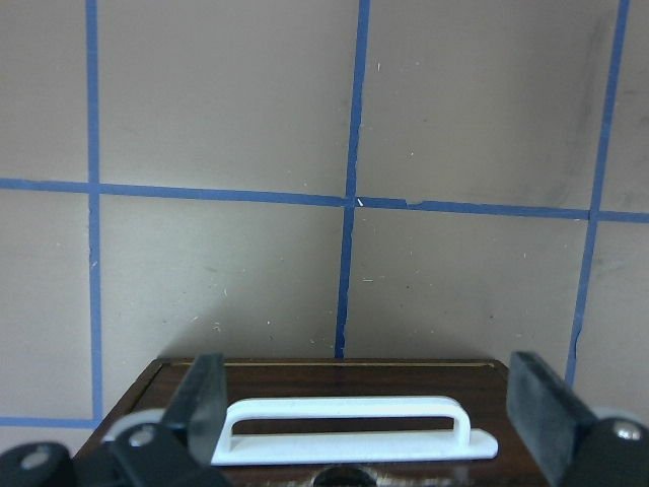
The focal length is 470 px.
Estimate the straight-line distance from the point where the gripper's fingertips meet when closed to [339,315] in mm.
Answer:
314

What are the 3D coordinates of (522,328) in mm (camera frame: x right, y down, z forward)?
(194, 88, 483)

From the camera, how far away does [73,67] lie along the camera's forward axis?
42.3 centimetres

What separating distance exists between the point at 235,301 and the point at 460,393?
0.225 m

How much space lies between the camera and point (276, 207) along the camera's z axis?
451 mm

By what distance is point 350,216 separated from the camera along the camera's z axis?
1.498ft

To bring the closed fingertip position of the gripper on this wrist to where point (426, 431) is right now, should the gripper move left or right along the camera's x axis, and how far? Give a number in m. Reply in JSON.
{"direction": "right", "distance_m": 0.056}

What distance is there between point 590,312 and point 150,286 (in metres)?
0.441

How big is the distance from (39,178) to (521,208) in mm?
458

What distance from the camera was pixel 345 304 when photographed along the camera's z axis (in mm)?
470

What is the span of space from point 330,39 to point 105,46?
200 mm

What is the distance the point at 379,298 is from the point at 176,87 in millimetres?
275

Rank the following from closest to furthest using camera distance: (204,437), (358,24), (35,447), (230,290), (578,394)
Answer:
(35,447) < (204,437) < (358,24) < (230,290) < (578,394)

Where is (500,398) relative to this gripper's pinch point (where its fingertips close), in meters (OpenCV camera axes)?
(0.133, 0.095, 0.247)

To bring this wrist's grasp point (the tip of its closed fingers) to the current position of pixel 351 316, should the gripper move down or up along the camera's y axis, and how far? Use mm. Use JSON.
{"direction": "down", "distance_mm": 35}

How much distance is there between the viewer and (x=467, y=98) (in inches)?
17.51

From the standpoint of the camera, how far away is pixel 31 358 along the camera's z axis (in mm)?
463

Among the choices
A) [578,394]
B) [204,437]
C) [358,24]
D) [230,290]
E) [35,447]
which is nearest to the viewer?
[35,447]

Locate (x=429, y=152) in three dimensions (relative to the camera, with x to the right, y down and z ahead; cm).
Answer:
(9.2, -8.5, 45.1)

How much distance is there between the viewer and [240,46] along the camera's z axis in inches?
16.82

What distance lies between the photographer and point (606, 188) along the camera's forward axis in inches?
18.31

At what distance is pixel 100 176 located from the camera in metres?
0.439

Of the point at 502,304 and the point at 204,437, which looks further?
the point at 502,304

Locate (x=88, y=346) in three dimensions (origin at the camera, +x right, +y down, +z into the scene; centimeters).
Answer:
(-23.9, 10.2, 46.4)

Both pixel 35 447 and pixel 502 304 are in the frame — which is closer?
pixel 35 447

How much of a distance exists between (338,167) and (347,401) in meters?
0.219

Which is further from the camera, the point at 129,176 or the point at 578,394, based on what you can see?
the point at 578,394
